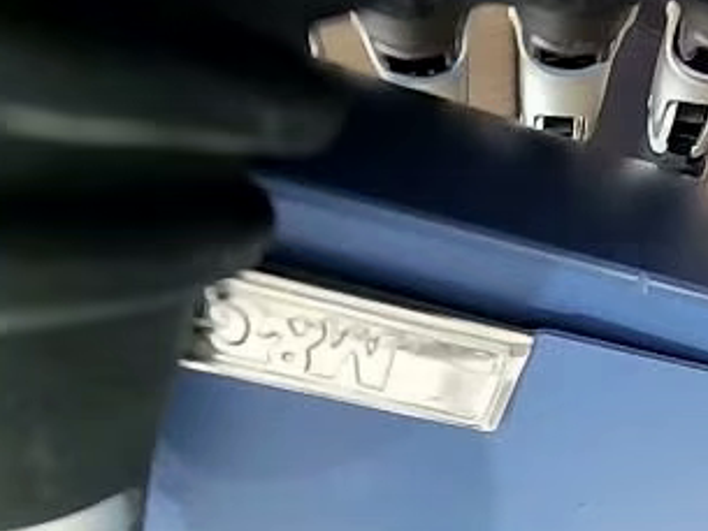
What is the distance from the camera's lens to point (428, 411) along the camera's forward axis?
9.1 centimetres

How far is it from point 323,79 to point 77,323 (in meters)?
0.029

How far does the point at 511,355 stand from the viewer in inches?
3.42

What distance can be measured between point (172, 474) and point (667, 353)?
68 millimetres

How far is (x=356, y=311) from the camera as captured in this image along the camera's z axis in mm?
83

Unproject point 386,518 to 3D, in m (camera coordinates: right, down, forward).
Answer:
(0.005, 0.037, 0.102)

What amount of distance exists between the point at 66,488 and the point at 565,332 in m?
0.057

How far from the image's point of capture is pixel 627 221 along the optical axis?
3.66 inches

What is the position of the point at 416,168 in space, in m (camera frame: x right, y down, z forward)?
(0.007, -0.011, 0.088)

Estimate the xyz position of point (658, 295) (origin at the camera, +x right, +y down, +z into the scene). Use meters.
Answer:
(0.036, 0.003, 0.085)

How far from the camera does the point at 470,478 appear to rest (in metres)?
0.098

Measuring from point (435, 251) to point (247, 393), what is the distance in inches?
1.21

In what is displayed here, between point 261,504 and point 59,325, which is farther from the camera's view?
point 261,504

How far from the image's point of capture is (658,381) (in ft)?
0.296

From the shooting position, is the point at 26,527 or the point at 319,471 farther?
the point at 319,471

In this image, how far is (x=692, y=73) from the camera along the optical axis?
0.133 m

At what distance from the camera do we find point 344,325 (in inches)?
3.31

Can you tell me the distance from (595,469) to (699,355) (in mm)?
21

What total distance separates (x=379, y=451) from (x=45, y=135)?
0.060 meters

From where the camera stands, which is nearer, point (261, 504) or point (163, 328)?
point (163, 328)

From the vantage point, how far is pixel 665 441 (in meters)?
0.094
